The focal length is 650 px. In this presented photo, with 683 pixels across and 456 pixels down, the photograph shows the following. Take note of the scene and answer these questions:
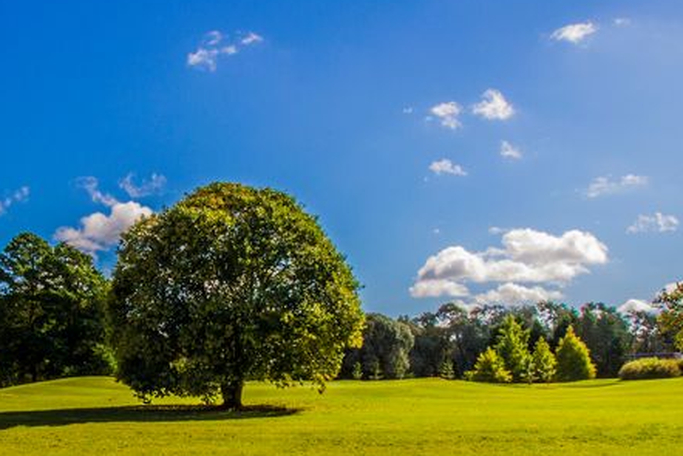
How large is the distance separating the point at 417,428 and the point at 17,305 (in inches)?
1986

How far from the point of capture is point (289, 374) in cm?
3169

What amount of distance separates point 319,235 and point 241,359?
7441mm

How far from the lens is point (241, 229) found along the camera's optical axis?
3276 cm

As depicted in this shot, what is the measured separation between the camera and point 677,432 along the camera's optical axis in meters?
22.6

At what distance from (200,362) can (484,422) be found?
12.6 metres

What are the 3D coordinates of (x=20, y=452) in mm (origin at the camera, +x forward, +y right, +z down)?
(18305, -10012, 7032)

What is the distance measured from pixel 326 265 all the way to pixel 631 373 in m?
60.8

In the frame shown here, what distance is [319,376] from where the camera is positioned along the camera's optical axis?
107 ft

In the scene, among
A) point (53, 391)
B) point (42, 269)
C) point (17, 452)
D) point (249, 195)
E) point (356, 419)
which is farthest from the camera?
point (42, 269)

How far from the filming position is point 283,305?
31.6m

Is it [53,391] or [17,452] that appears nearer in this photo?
[17,452]

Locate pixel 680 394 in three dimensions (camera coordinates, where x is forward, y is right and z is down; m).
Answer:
(40.99, 17.91, 9.57)

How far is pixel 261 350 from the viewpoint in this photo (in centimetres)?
3103

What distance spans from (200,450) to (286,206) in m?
16.9

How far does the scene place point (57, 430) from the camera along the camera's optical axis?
74.5ft

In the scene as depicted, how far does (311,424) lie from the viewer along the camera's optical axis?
25.4 meters

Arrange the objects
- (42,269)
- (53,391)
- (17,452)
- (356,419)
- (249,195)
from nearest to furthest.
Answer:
(17,452)
(356,419)
(249,195)
(53,391)
(42,269)

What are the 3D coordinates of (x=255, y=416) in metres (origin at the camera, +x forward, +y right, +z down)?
(28.41, -3.80, 8.41)

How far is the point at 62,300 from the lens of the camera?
2406 inches

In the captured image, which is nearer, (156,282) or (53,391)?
(156,282)

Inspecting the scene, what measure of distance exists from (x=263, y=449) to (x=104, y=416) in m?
11.4
